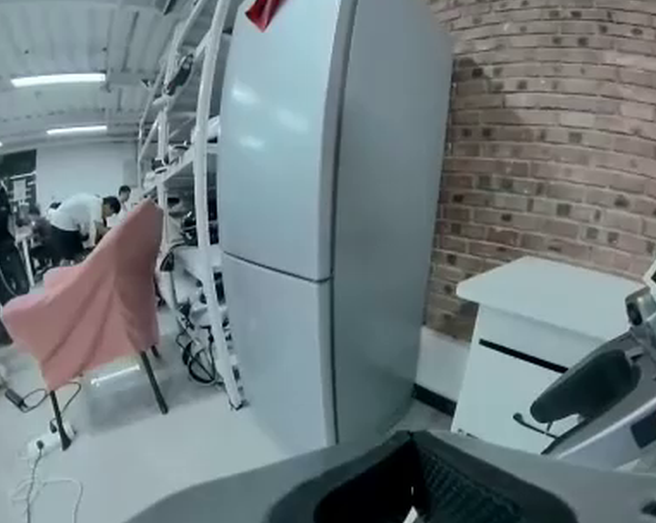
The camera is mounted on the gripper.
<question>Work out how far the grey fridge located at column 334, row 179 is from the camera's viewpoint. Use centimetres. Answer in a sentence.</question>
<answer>The range from the camera to the grey fridge located at column 334, row 179 is 54.5 centimetres.</answer>
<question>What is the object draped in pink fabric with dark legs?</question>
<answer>It is a chair with a pink cover over it.</answer>
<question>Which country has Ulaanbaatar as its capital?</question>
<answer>Mongolia</answer>
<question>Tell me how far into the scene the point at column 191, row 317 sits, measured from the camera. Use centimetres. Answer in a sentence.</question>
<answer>The distance from the camera to the point at column 191, row 317 is 123.0 centimetres.</answer>
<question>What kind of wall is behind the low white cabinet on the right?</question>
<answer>A brick wall</answer>
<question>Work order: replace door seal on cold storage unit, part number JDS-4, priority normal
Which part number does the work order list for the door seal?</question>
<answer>The work order lists part number JDS-4.</answer>
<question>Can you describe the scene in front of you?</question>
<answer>I'm in a large indoor workspace with a tall silvery fridge in the middle, beside a white metal rack full of assorted items. A covered chair stands on the left with some people further back, and a white cabinet stands by a brick wall on the right. There are cables on the pale floor and strip lights on the ceiling.</answer>
